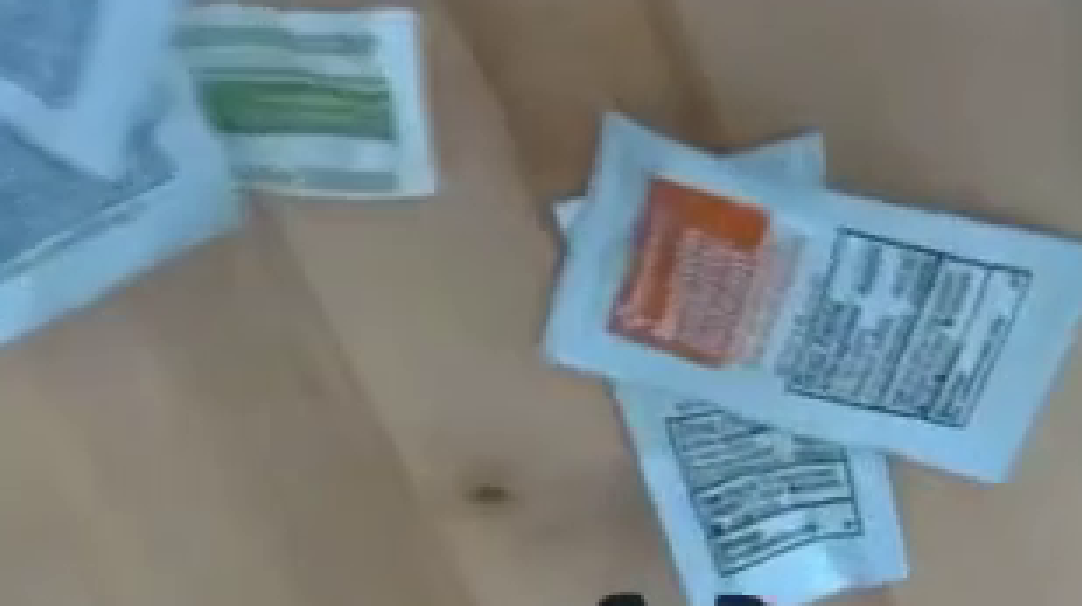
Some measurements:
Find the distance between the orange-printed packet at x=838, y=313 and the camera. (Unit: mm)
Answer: Estimated at 139 mm.
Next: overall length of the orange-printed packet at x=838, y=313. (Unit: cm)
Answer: It's about 6.2 cm long.
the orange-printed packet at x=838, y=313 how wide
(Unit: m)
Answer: Just about 0.030 m.
